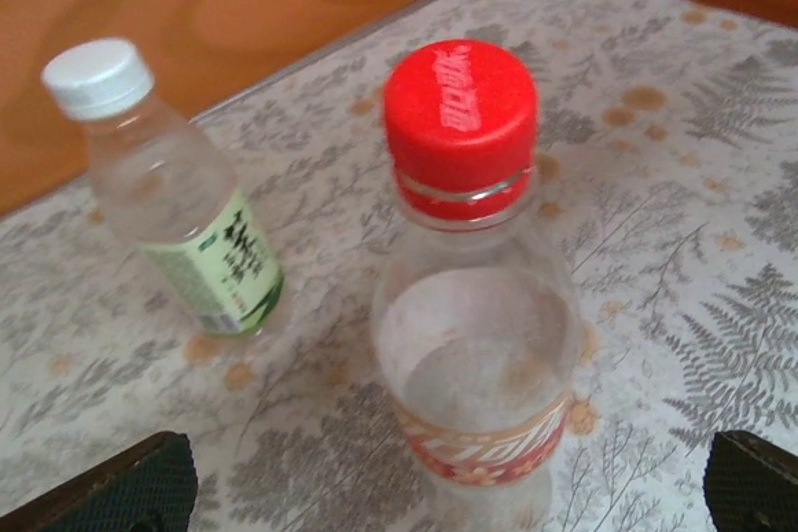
**Question:** Which is more likely to get stuck when fed through a small hole, the red cap at (x=460, y=95) or the shorter bottle at (x=168, y=195)?
A) the shorter bottle
B) the red cap
**Answer:** A) the shorter bottle

**Question:** Looking through the camera, which side of the shorter bottle at (x=168, y=195) does the short bottle at (x=475, y=323) sit on, left or right?
A) right
B) left
**Answer:** A) right

**Question:** Which would leave less of the scene visible when the robot holds it up to its camera, the shorter bottle at (x=168, y=195) or the red cap at (x=460, y=95)?
A) the shorter bottle
B) the red cap
**Answer:** A) the shorter bottle

**Question:** Should the operator aim the camera further left or right to push the white cap at (x=100, y=76) out of the frame sooner?
A) left
B) right
**Answer:** B) right

**Question:** If the short bottle at (x=475, y=323) and the shorter bottle at (x=168, y=195) swapped places, would the short bottle at (x=475, y=323) look smaller to the camera afterward?
A) yes
B) no
**Answer:** A) yes

**Question:** If this photo were cut into a left photo and a right photo, which one, right or left, would the white cap at (x=100, y=76) mostly fit into?
A) right
B) left
**Answer:** B) left

